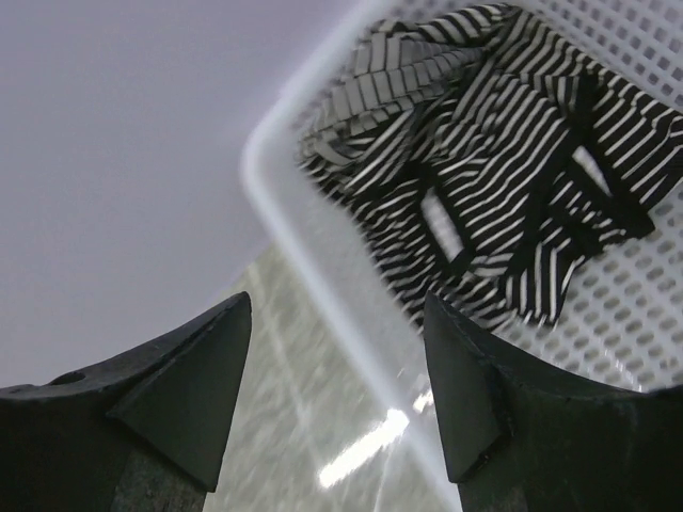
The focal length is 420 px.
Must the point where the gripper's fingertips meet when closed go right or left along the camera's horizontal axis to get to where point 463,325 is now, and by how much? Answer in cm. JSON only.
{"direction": "right", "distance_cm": 3.6}

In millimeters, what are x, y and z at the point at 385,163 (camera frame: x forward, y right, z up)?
(323, 27, 69)

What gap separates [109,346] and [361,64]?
35.3cm

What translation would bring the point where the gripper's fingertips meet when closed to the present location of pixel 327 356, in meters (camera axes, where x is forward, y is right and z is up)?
(0.239, -0.016, -0.077)

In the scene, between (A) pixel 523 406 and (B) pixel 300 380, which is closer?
(A) pixel 523 406

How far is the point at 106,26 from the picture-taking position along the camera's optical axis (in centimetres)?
19.8

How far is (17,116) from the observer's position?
0.207 m

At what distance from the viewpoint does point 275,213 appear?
0.293 metres

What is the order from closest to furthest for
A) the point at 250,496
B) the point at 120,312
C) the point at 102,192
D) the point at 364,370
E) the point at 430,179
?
the point at 364,370 → the point at 102,192 → the point at 430,179 → the point at 120,312 → the point at 250,496

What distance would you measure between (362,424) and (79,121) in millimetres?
305

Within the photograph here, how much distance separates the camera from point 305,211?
0.308 metres

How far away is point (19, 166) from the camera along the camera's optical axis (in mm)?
227

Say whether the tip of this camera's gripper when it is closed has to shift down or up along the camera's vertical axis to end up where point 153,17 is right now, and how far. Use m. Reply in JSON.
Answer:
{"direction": "up", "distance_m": 0.136}

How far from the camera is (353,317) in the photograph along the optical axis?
266 millimetres

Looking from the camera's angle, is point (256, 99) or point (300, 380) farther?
point (300, 380)

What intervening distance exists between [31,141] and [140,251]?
12.7 centimetres

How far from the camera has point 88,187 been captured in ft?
0.855

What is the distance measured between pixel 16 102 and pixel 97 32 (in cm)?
5.3

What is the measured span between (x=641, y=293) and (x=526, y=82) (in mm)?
168

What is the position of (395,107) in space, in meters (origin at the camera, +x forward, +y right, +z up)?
(0.308, 0.033, 0.108)

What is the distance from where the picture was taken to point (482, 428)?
0.081 metres

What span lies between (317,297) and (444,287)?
4.18 inches

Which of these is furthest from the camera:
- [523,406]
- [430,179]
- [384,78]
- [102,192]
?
[430,179]

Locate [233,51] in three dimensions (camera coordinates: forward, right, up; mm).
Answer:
(246, -69, 120)

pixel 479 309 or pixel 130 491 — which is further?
pixel 479 309

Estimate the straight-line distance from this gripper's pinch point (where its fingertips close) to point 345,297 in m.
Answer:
0.126

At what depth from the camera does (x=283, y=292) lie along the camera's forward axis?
0.418 metres
